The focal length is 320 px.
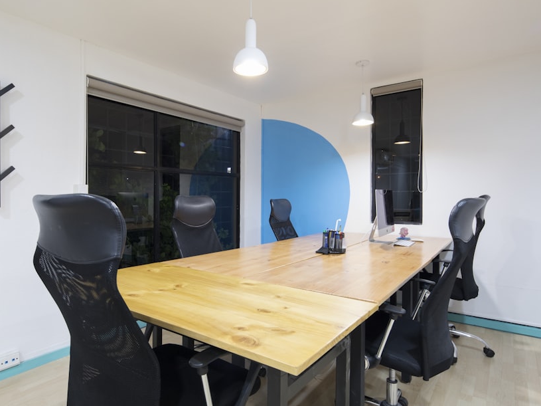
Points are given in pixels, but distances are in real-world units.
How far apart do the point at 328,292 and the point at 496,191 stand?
2732 millimetres

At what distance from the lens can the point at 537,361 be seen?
258cm

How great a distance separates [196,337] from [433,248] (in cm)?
236

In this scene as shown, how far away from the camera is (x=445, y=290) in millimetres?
1450

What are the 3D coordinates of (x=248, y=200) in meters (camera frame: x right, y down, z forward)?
(-0.32, -0.04, 4.68)

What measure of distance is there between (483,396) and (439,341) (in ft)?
3.43

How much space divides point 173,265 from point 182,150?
2174 mm

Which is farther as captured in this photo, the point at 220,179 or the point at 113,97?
the point at 220,179

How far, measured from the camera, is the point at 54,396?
2.13 metres

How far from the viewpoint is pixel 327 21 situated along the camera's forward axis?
2.48 m

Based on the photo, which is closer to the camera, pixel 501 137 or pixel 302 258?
pixel 302 258

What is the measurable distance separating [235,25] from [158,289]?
2117 millimetres

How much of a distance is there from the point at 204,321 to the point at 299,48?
2.64 m

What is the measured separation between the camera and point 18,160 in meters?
2.43

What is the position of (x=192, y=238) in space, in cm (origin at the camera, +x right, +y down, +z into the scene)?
(-65, 29, 264)

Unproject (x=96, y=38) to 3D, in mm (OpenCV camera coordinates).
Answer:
(-1520, -1433, 2758)

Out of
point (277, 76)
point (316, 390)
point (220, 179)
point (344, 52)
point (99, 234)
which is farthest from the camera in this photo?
point (220, 179)

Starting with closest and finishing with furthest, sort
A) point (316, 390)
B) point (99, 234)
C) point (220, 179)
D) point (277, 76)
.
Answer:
point (99, 234) < point (316, 390) < point (277, 76) < point (220, 179)

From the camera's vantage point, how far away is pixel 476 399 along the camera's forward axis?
2.09 metres

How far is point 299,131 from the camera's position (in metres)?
4.54

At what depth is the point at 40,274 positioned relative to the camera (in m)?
1.03

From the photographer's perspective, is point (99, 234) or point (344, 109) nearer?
point (99, 234)

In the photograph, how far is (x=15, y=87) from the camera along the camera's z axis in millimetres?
2402
